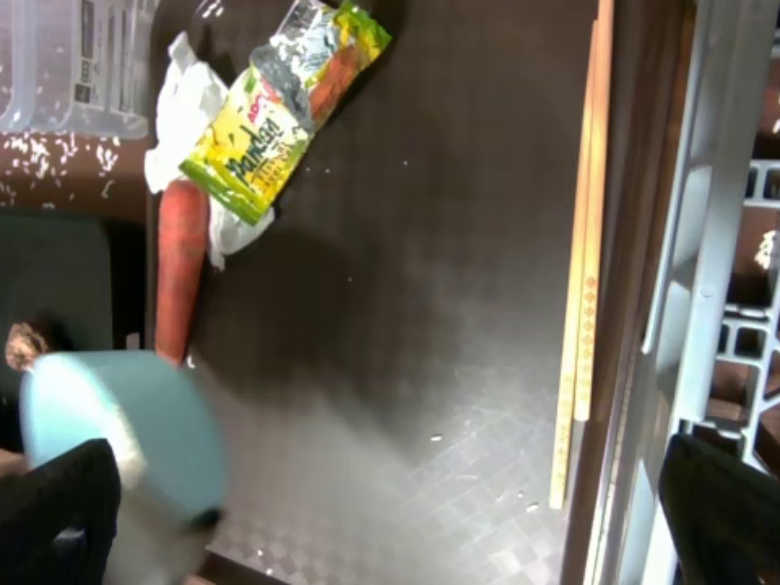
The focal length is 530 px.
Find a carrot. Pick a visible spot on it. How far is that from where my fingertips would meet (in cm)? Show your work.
Where the fingertips would meet: at (391, 483), depth: about 9.5 cm
Carrot: at (182, 205), depth: about 32.2 cm
Forward = object depth - fingertip depth = 32.2 - 9.5 = 22.7 cm
Right of the fingertips: about -12.8 cm
Down from the fingertips: about -8.6 cm
Total distance = sqrt(forward^2 + right^2 + down^2) = sqrt(22.7^2 + (-12.8)^2 + (-8.6)^2) = 27.4 cm
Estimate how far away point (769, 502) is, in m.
0.07
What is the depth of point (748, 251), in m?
0.23
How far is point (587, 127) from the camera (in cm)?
24.7
